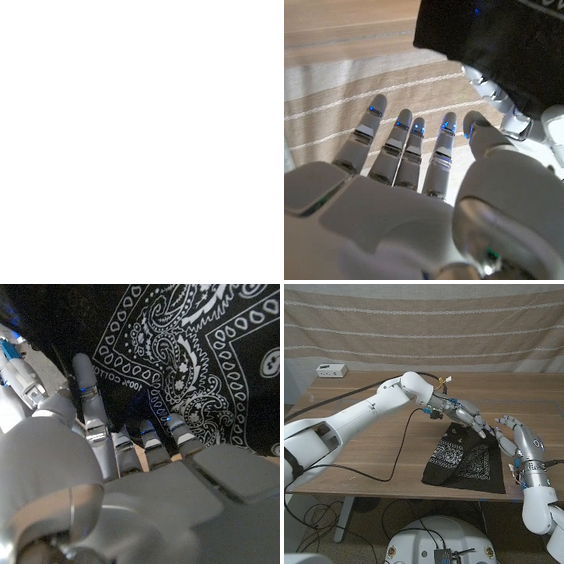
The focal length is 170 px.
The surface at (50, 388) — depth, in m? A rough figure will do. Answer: 0.67 metres
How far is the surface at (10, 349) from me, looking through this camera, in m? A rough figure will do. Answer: 0.18 metres
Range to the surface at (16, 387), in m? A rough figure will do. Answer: 0.16 metres
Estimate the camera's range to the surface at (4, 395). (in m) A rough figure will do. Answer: 0.17 metres
